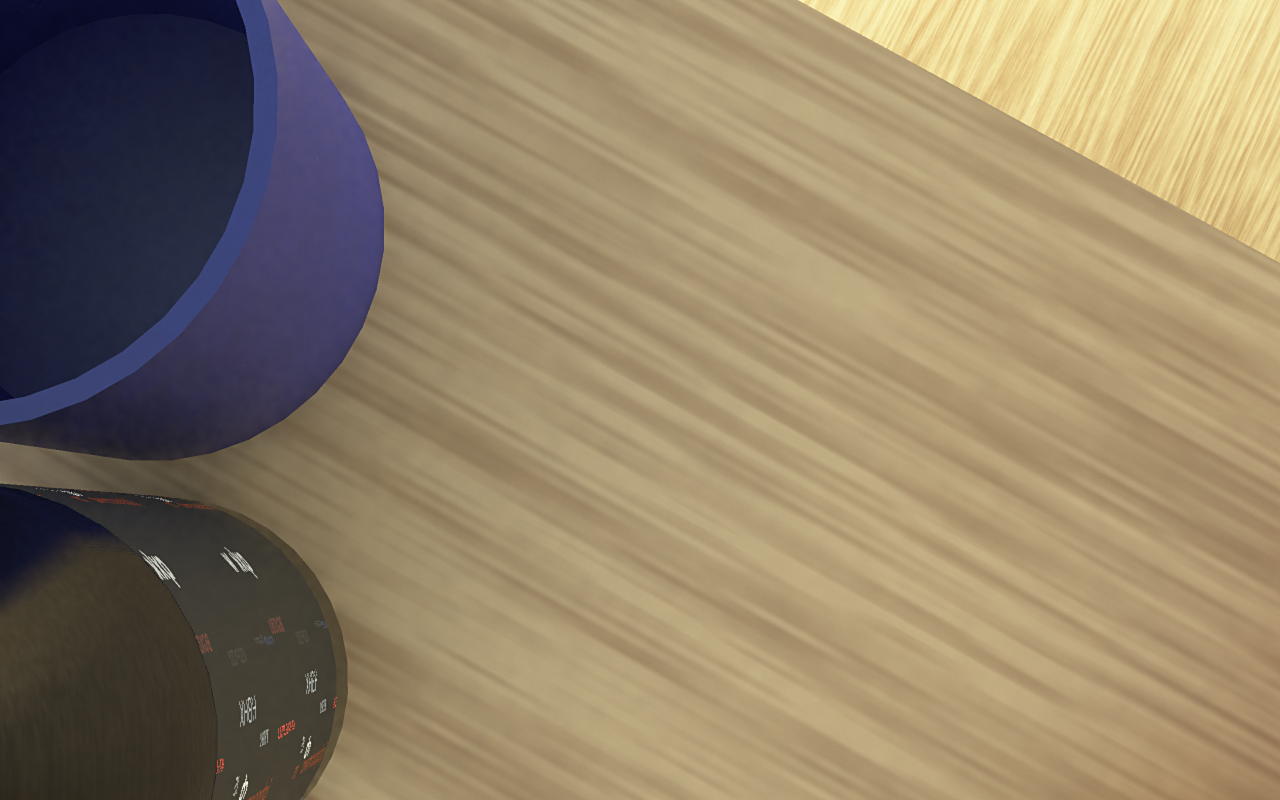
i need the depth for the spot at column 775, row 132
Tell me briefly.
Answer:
Close to 0.391 m.
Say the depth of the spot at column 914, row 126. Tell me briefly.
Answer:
Roughly 0.391 m from the viewpoint.
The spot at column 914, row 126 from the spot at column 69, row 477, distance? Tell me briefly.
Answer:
I'd say 0.164 m.
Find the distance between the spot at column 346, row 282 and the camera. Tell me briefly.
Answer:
It's about 0.356 m away.
